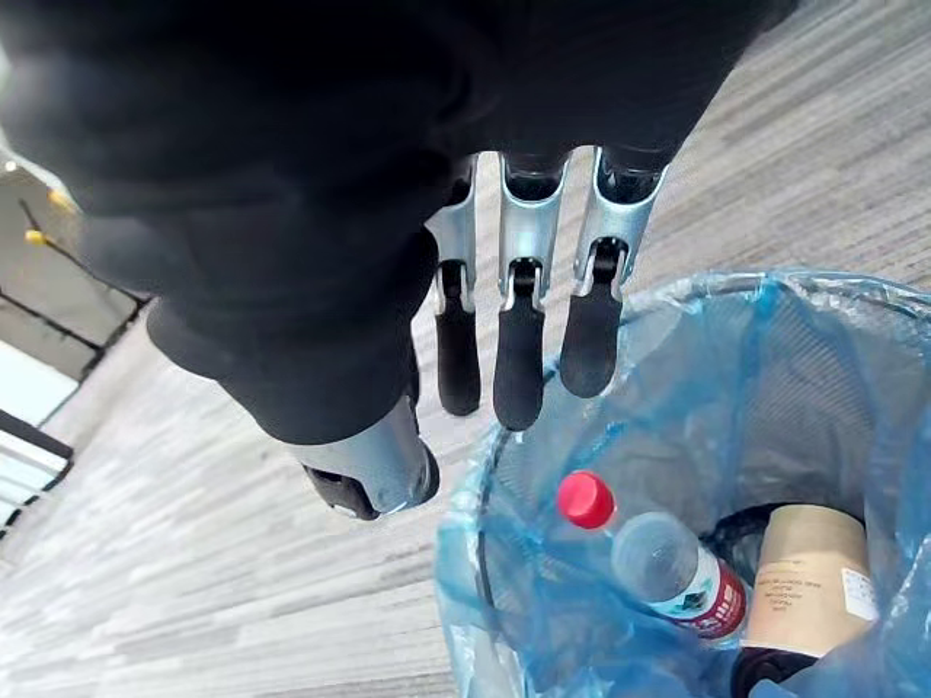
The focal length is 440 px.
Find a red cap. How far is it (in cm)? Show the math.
Pixel: (588, 499)
Edges: (566, 520), (603, 483)
Span in pixels = sqrt((603 - 566)^2 + (520 - 483)^2) = 52 px
Actual span ≈ 3.0 cm
Depth = focal length * actual span / span in pixels = 440 * 3.0 / 52 = 25.4 cm
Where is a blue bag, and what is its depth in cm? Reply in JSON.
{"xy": [815, 378], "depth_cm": 22.4}
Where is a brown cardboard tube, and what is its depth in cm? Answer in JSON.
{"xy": [815, 582], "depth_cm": 26.9}
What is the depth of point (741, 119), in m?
0.692
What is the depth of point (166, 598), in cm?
94.5
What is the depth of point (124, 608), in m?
1.035
